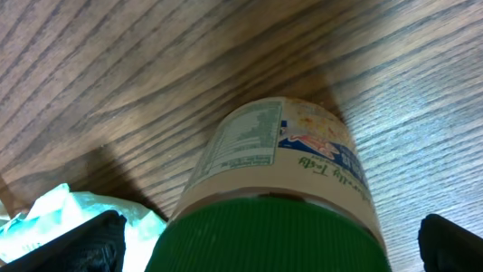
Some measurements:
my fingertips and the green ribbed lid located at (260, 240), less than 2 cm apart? No.
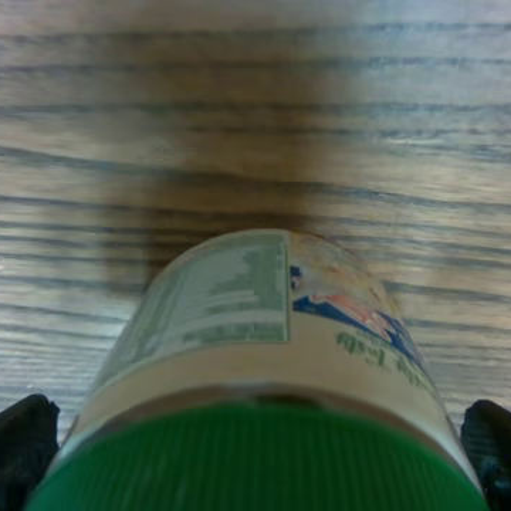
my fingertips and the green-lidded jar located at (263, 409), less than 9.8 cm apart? Yes.
